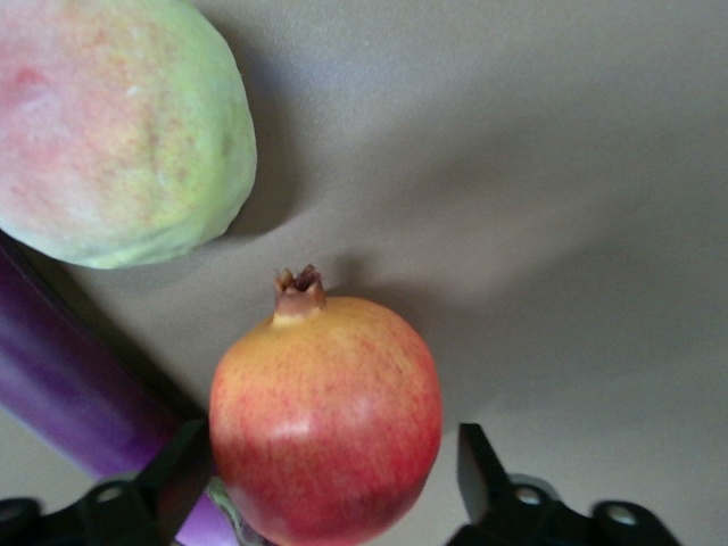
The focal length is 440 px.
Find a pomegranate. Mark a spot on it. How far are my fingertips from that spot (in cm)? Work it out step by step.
Where the fingertips would meet: pixel (337, 435), depth ≈ 16.4 cm
Pomegranate: pixel (327, 418), depth ≈ 11.1 cm
Ahead = object depth - fingertip depth = 11.1 - 16.4 = -5.3 cm
Right of the fingertips ≈ 0.1 cm
Down from the fingertips ≈ -2.4 cm
Distance = sqrt(ahead^2 + right^2 + down^2) = sqrt((-5.3)^2 + 0.1^2 + (-2.4)^2) = 5.8 cm
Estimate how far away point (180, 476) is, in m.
0.127
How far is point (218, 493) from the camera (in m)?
0.176
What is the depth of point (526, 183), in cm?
15.3
